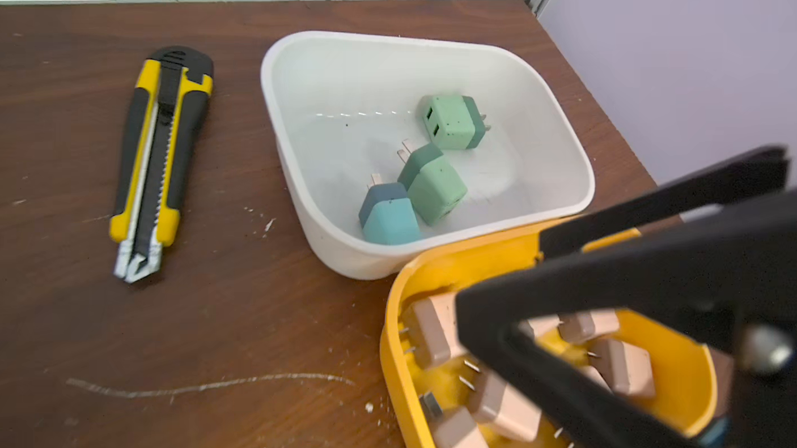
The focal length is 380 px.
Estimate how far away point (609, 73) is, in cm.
54.7
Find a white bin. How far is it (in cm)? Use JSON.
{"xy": [344, 84], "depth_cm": 30.3}
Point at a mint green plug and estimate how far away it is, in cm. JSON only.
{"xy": [435, 186], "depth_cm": 28.8}
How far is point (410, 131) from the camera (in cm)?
34.6
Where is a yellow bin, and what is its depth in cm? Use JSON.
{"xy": [469, 261], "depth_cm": 26.2}
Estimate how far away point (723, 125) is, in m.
0.472
